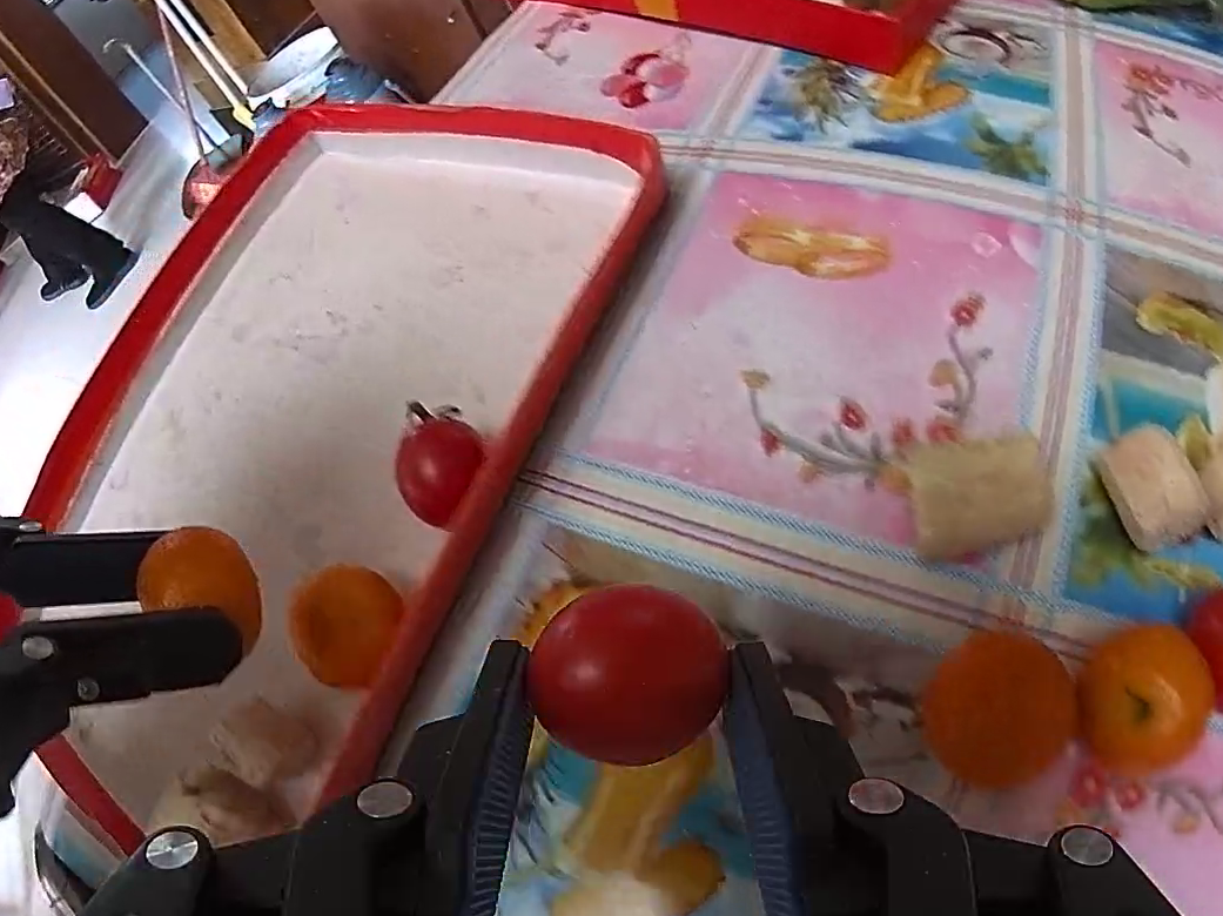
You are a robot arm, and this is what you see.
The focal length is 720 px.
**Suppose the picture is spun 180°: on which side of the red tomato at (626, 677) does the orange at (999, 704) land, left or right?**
Left.

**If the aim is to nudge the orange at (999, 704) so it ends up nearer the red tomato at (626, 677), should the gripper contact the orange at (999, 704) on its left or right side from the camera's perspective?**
Right.

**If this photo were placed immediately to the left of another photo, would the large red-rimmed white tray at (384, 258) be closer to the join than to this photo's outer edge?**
No.

